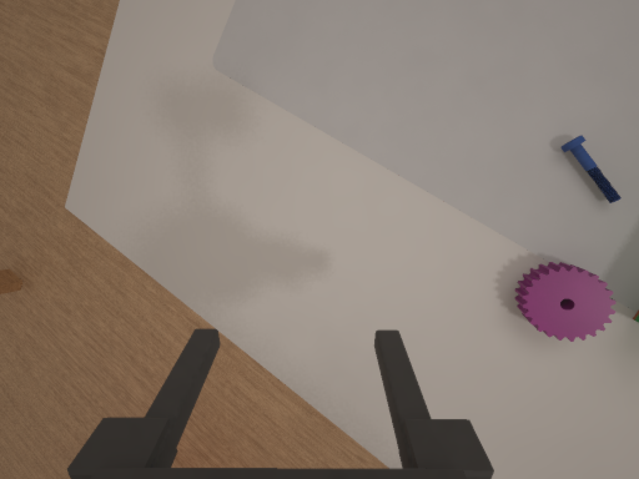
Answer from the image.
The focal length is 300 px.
Q1. how about the gear at x=572, y=311, is it farther than 10 cm from the camera
Yes or no?
A1. Yes.

Q2. Which is farther from the spot the photo was taken from, the bolt at x=590, y=167 or the surface at x=386, y=416? Answer in a sentence.
A2. Out of the bolt at x=590, y=167 and the surface at x=386, y=416, the one further from the camera is the surface at x=386, y=416.

Q3. Which has more distance from the camera: the surface at x=381, y=161 or the surface at x=276, y=298? Answer in a sentence.
A3. When the surface at x=276, y=298 and the surface at x=381, y=161 are compared by camera distance, the farther is the surface at x=276, y=298.

